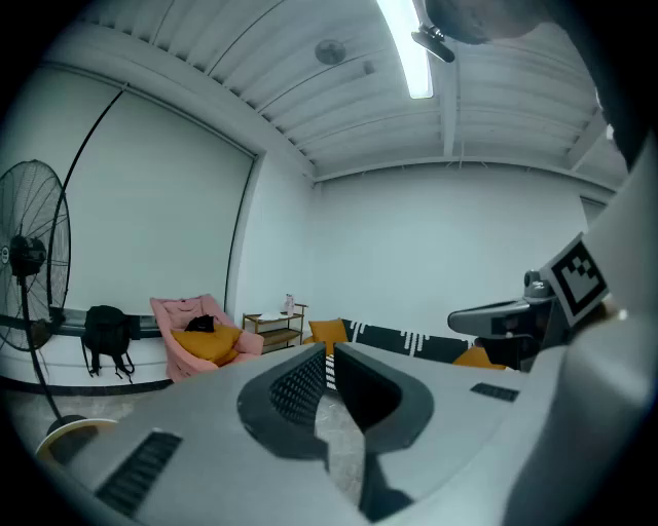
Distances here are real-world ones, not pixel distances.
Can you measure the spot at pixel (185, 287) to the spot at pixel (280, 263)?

1.15m

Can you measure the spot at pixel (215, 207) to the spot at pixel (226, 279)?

0.85m

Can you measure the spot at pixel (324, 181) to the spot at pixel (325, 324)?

2.34m

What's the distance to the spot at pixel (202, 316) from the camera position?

Looks like 1.13m.

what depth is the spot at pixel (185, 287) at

Maybe 1.23m.

